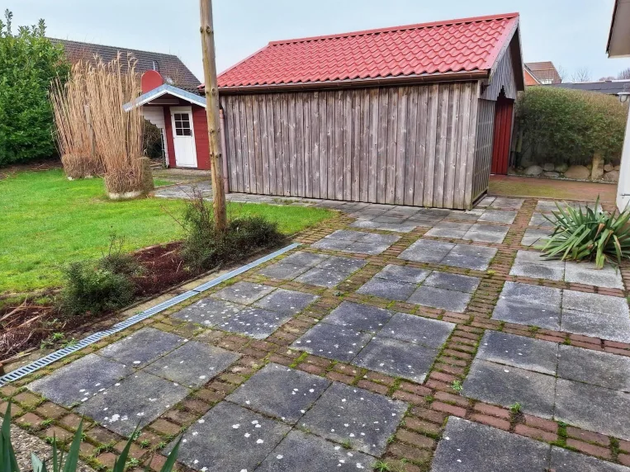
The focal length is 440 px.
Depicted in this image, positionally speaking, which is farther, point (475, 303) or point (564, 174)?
point (564, 174)

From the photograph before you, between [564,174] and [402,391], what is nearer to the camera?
[402,391]

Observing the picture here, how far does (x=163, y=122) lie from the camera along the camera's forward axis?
14210 millimetres

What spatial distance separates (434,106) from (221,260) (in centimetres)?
469

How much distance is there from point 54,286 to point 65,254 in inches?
47.2

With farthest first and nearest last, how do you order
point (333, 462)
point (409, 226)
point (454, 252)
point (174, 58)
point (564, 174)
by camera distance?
point (174, 58), point (564, 174), point (409, 226), point (454, 252), point (333, 462)

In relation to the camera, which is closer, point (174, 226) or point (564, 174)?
point (174, 226)

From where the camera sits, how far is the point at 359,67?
8340mm

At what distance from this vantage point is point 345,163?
8.64 m

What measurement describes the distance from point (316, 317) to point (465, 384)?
1.38 meters

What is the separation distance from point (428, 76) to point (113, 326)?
6.06 meters

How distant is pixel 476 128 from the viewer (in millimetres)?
7443

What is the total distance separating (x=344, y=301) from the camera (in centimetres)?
411

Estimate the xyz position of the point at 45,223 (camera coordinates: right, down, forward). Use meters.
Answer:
(-4.40, -0.21, 7.20)

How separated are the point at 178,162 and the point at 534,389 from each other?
13.4 meters

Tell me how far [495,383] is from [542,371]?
0.38m

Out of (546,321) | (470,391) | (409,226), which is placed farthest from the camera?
(409,226)

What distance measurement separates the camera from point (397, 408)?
8.44 ft

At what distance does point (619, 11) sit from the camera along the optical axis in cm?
692

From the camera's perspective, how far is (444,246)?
583cm

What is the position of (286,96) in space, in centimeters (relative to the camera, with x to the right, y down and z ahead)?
(-58, -282, 893)

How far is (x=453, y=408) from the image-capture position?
2565 millimetres

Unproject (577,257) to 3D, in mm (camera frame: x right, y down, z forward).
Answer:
(3025, 251, 5153)
